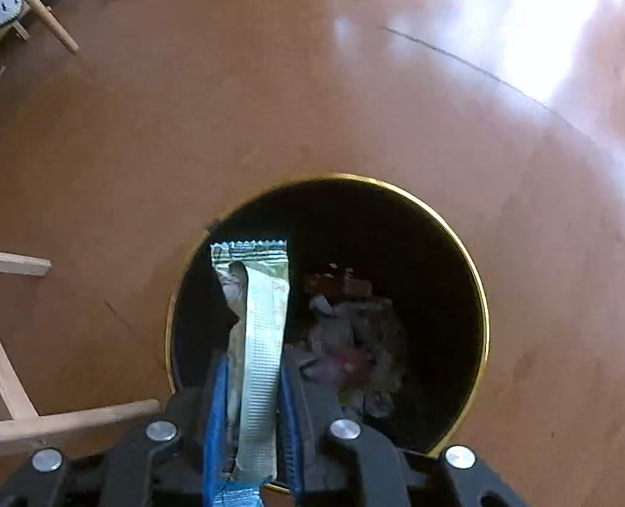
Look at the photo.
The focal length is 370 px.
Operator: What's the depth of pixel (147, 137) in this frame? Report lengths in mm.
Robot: 689 millimeters
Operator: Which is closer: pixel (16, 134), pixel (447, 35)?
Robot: pixel (447, 35)
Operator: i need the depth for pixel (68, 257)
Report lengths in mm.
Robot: 615 millimeters
